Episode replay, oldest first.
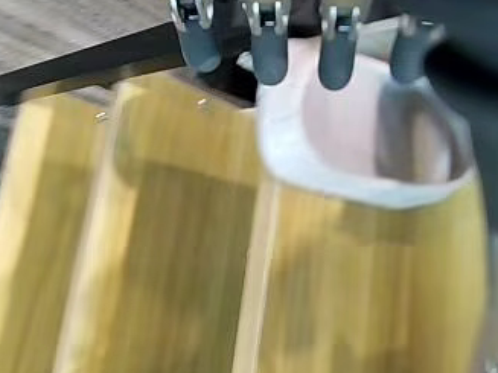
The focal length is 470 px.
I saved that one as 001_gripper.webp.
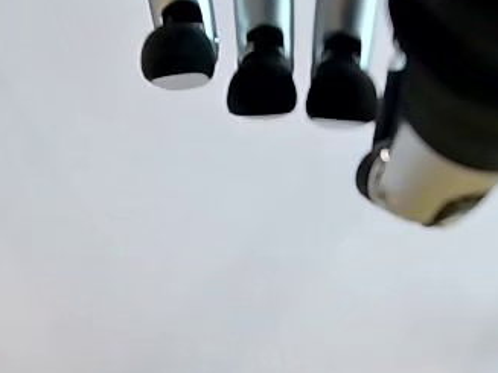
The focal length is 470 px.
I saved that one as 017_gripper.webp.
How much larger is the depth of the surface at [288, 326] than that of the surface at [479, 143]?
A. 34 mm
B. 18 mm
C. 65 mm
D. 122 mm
D
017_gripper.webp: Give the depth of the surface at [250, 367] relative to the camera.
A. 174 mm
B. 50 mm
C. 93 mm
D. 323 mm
A
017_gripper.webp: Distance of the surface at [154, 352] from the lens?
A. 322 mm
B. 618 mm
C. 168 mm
C
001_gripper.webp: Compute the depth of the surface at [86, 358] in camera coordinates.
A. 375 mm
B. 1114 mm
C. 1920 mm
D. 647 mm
A
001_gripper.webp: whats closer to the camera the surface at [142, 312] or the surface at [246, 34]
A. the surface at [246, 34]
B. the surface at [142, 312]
A
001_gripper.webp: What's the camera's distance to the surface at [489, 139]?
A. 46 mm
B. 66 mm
B
